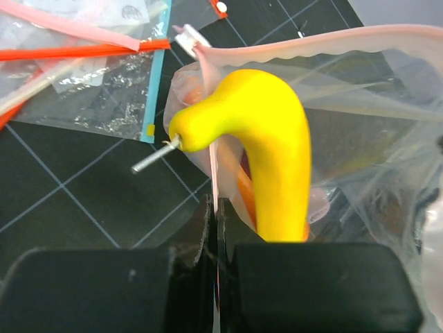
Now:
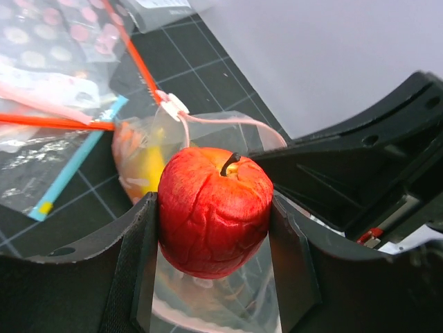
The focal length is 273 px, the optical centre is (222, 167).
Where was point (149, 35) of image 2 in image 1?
out of view
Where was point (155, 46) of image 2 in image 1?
out of view
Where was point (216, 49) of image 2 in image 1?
out of view
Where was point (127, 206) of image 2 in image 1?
hidden
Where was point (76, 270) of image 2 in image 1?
on the gripper
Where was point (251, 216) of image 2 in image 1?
moved
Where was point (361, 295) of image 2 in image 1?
on the gripper
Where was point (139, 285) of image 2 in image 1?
on the gripper
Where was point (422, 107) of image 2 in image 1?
moved
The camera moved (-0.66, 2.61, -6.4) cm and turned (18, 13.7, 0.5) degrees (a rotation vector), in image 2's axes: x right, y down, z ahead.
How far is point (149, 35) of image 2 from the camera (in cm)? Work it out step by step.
Same point in image 1: out of view, so can't triangulate
Estimated depth ≈ 53.5 cm
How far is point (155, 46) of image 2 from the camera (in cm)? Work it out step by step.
Same point in image 1: out of view, so can't triangulate
Estimated depth ≈ 53.4 cm
